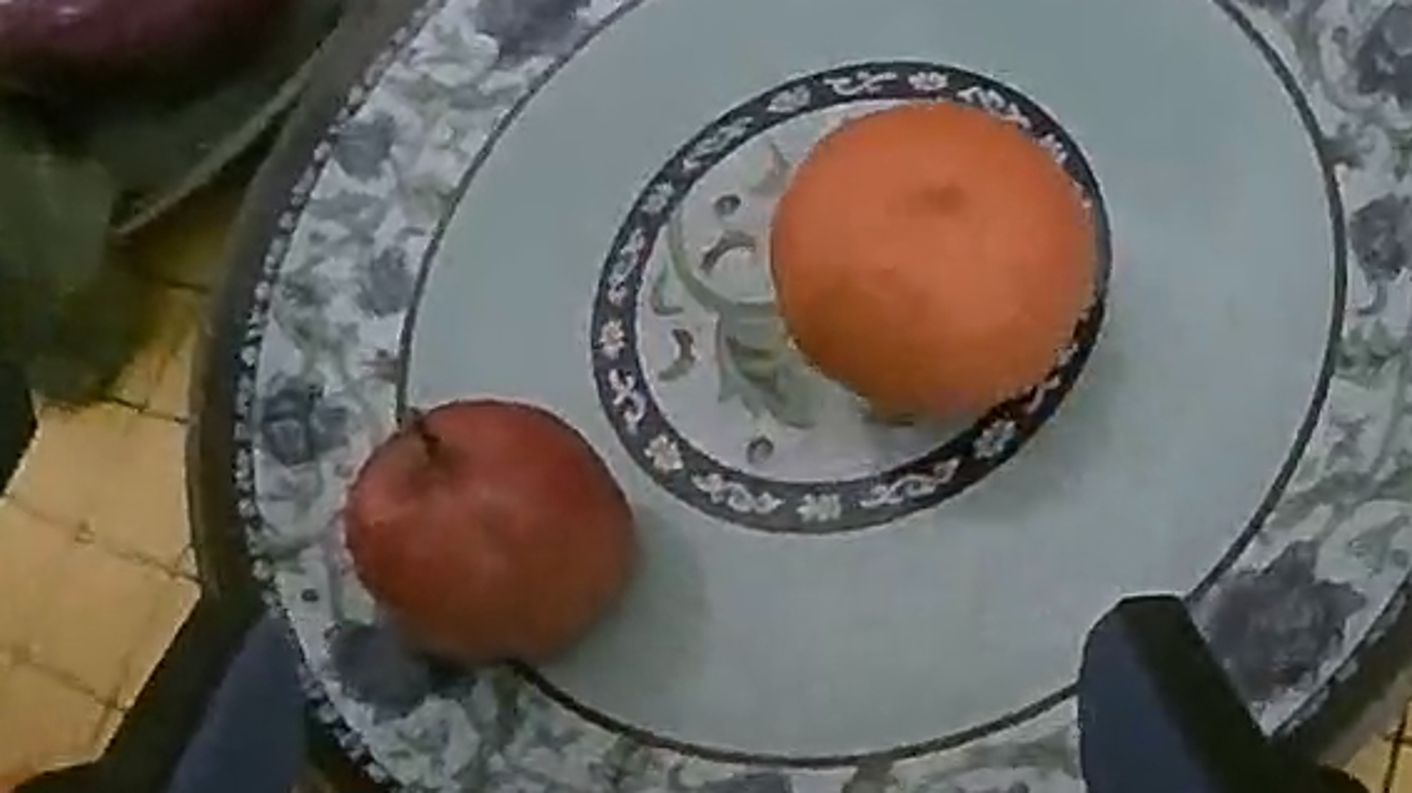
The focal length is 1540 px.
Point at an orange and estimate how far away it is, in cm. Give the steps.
Position in the image: (936, 248)
Edges: (772, 260), (1096, 260)
Size in the image = 1096 - 772 = 324 px
Actual size ≈ 3.5 cm
Depth = focal length × actual size / size in the image = 1540 × 3.5 / 324 = 16.6 cm
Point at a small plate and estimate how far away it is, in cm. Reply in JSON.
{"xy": [812, 764], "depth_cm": 15.6}
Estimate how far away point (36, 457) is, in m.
0.239
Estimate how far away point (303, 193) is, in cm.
22.1
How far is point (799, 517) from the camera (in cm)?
17.6
